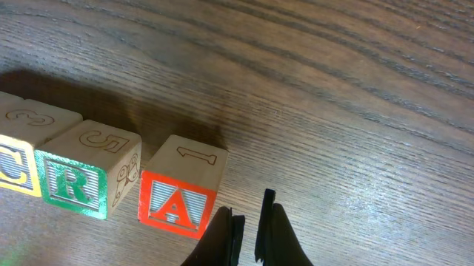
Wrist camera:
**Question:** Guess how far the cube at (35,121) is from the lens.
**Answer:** 10.4 centimeters or so.

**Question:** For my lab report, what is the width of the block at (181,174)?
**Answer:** Looks like 3.0 centimeters.

